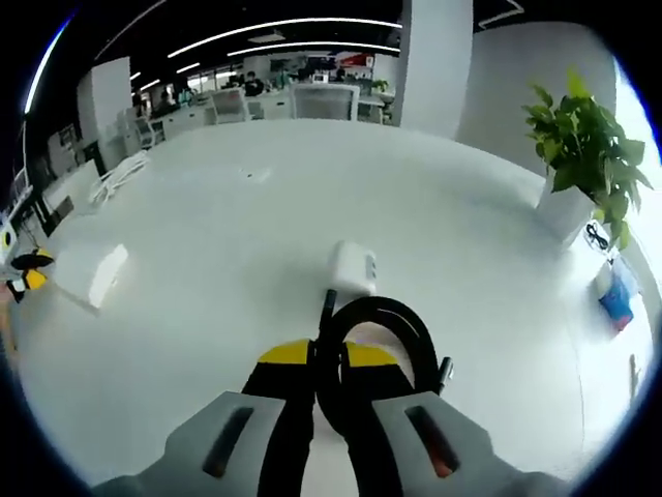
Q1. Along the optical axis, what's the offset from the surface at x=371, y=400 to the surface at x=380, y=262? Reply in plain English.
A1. 164 mm farther.

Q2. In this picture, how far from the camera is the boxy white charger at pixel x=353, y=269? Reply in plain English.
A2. Its depth is about 169 mm.

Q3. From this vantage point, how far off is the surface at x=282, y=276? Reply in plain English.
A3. I'd say 213 mm.

